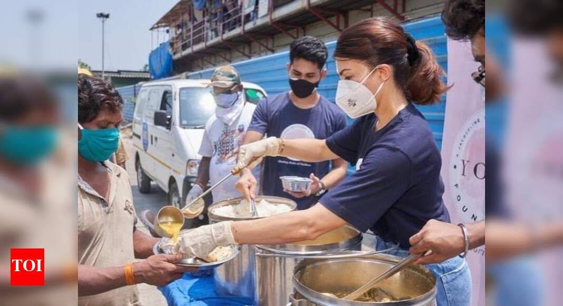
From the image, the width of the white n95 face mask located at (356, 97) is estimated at 11 centimeters.
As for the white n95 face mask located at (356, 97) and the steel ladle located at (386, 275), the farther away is the white n95 face mask.
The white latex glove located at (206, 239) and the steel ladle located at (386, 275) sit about 48 centimeters from each other.
